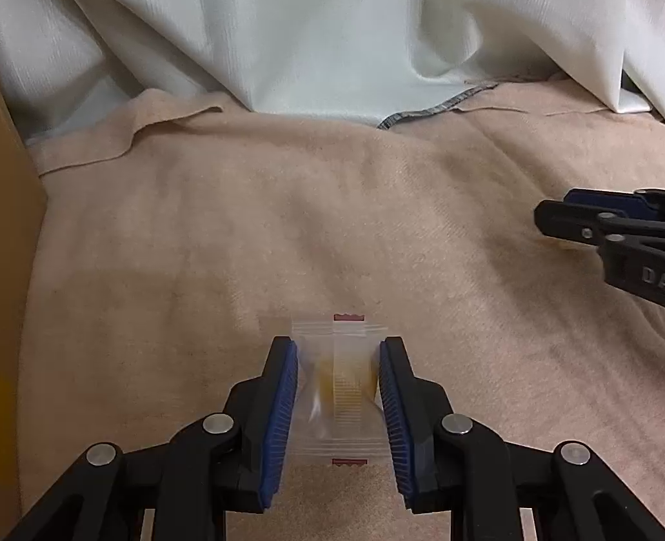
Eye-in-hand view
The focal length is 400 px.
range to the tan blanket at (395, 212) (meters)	0.208
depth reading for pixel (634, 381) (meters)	0.147
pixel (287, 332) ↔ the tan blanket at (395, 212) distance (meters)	0.088
